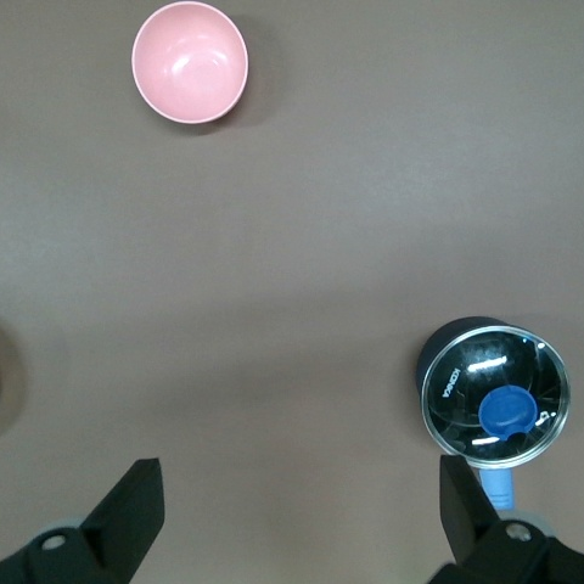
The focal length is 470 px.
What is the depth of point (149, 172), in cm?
60.9
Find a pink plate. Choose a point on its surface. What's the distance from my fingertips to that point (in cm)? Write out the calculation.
Where the fingertips would meet: at (301, 465), depth ≈ 16.4 cm
Pink plate: at (190, 57), depth ≈ 57.8 cm
Forward = object depth - fingertip depth = 57.8 - 16.4 = 41.4 cm
Right of the fingertips ≈ -16.5 cm
Down from the fingertips ≈ -35.2 cm
Total distance = √(forward² + right² + down²) = √(41.4² + (-16.5)² + (-35.2)²) = 56.8 cm
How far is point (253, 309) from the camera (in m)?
0.624
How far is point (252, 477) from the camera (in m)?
0.651
